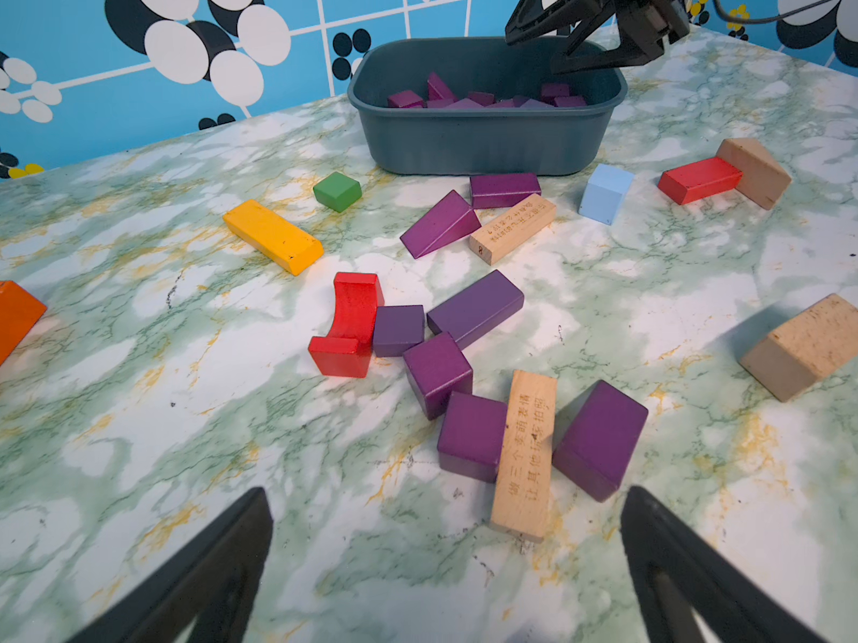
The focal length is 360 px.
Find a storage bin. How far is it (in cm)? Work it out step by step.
Pixel: (480, 140)
Opposite edges: (354, 106), (616, 106)
Apparent size = 616 − 354 = 262 px
Actual size ≈ 21.2 cm
Distance = focal length × actual size / apparent size = 360 × 21.2 / 262 = 29.1 cm
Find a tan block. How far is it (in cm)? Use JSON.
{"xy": [524, 457], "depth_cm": 18.0}
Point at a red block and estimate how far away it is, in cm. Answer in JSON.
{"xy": [351, 322], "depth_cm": 23.4}
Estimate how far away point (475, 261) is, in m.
0.283
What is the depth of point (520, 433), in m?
0.187
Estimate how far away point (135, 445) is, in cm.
20.4
